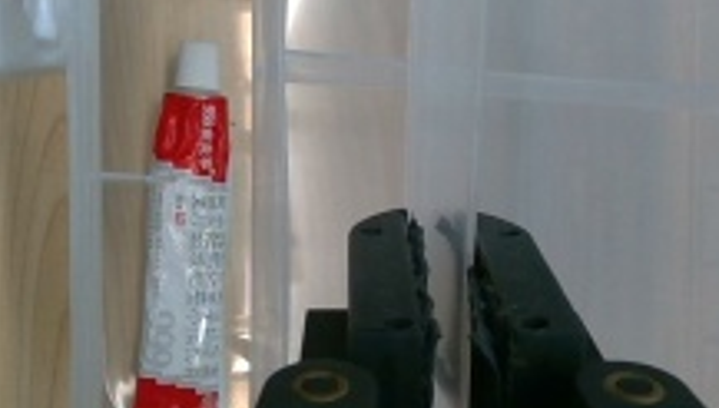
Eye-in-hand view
Please give distance of point [564, 104] from the red-and-white tube at [180, 263].
Roughly 136 millimeters.
Quick check: how far is point [217, 290] from point [81, 406]?
Roughly 62 millimeters.
How far away from the viewer does the red-and-white tube at [180, 263] sit?
Roughly 242 millimeters.
Is point [81, 406] nearer the camera than point [309, 373], or is it the reverse?
Point [309, 373].
Work out which of point [217, 290] and point [564, 104] is closer to the camera.
Point [564, 104].
